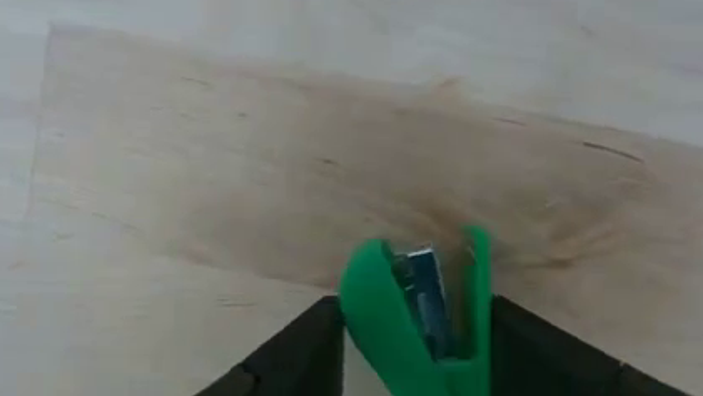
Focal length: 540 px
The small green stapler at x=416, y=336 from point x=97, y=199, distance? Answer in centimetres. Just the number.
7.3
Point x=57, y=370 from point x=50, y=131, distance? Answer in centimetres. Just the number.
5.3
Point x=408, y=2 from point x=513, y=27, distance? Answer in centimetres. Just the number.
2.1
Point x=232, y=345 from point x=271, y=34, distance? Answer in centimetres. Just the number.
6.6
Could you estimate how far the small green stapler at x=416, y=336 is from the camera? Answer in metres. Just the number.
0.100
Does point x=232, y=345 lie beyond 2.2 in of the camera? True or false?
True.
